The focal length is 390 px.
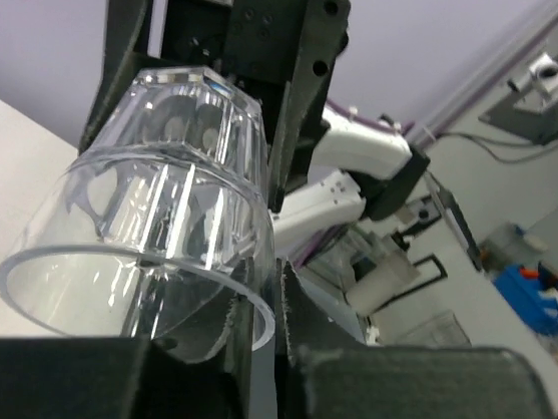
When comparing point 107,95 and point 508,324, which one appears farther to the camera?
point 508,324

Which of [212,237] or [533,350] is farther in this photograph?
[533,350]

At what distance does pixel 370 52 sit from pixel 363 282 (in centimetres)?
58.0

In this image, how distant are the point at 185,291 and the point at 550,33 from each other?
74.1 cm

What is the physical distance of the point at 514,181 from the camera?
214.4cm

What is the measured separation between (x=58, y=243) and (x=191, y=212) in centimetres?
3.3

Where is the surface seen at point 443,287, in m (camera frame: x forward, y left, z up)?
(2.286, -0.979, -0.463)

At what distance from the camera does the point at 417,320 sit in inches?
89.17

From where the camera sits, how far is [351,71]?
64.4 centimetres

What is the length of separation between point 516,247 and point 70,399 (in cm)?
258.2

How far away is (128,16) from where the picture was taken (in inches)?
7.43

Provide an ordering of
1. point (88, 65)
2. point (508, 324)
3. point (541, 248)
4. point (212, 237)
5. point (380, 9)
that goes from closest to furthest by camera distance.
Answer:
point (212, 237)
point (380, 9)
point (88, 65)
point (508, 324)
point (541, 248)

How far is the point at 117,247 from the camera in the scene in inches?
3.71

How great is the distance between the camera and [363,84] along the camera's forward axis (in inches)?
25.84

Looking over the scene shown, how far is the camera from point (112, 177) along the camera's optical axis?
106 mm

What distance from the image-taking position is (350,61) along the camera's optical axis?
0.63m

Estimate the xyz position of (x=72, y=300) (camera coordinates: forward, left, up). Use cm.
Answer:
(12.8, 6.8, -3.0)

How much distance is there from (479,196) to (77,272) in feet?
7.73

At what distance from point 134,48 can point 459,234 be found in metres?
0.63

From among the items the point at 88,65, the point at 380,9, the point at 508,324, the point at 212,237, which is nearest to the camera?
the point at 212,237

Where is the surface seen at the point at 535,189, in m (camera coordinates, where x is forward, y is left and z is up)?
(2.186, -1.463, 0.111)

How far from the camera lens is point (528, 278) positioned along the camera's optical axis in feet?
6.59

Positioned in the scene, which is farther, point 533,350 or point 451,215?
point 533,350
